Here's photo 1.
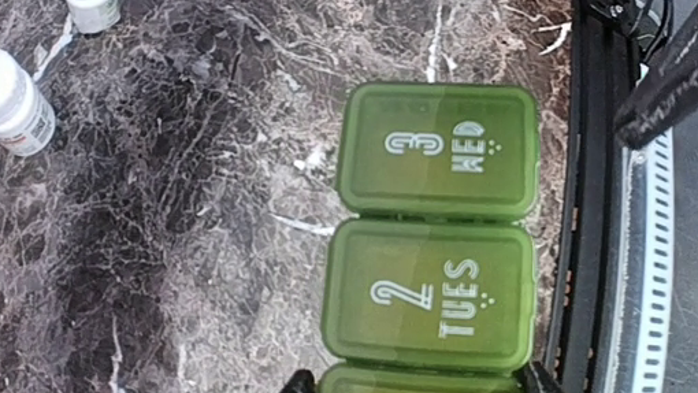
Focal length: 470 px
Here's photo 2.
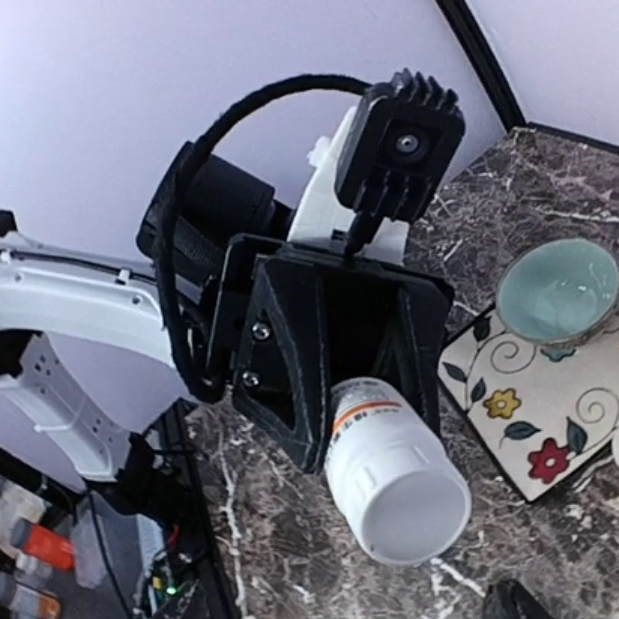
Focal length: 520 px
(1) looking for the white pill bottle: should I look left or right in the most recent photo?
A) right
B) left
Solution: A
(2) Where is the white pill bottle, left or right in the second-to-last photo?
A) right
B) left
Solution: B
